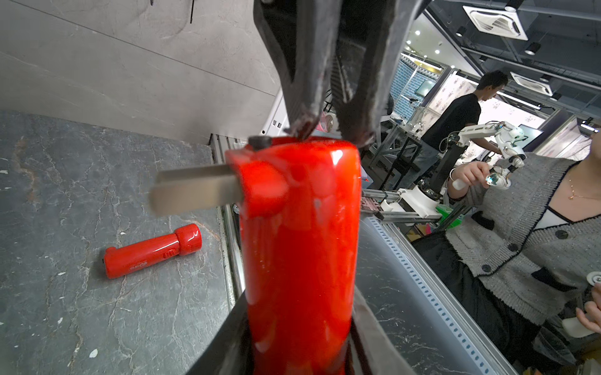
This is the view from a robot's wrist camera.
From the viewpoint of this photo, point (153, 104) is 58.6 cm away.
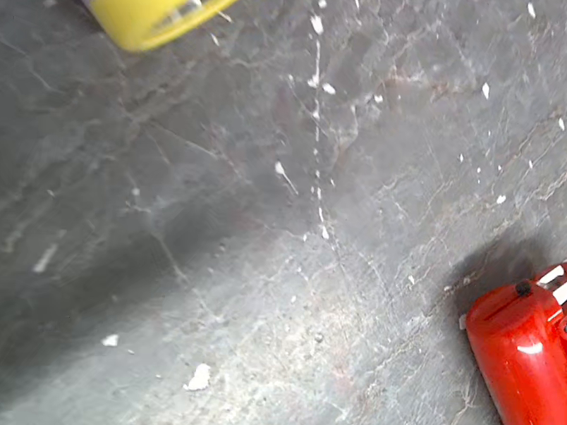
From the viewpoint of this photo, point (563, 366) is 17.6 cm away.
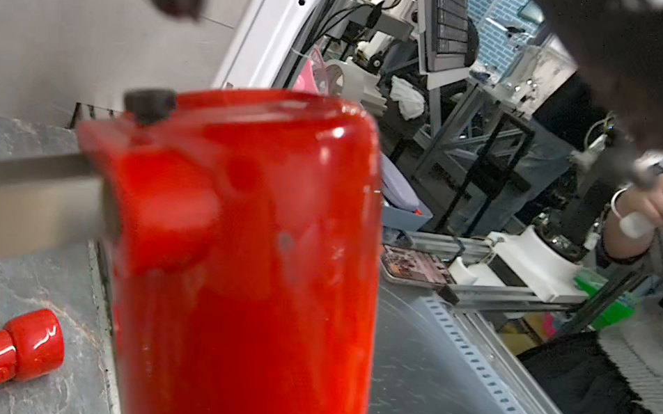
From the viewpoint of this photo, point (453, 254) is 89.1 cm away.
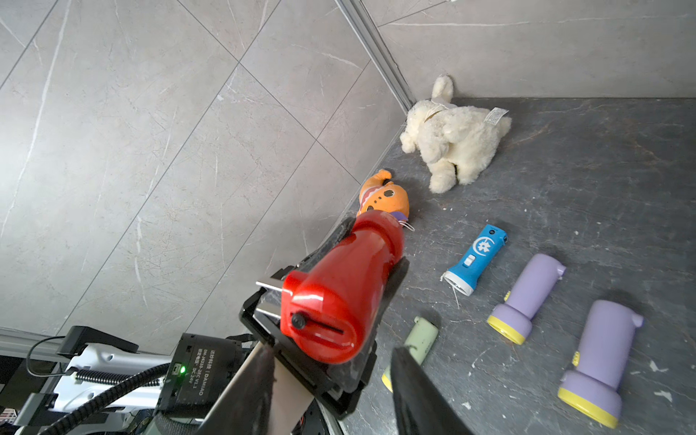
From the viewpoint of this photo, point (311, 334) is 9.8 cm away.
